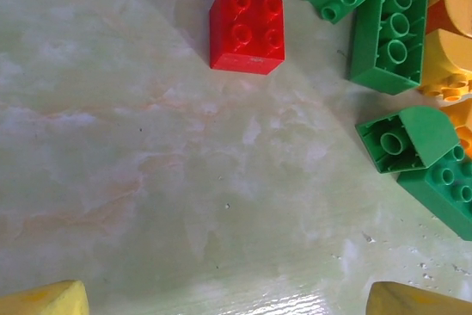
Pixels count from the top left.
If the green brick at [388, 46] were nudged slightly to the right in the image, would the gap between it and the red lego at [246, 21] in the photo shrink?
no
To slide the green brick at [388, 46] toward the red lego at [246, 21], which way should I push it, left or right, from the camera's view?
left
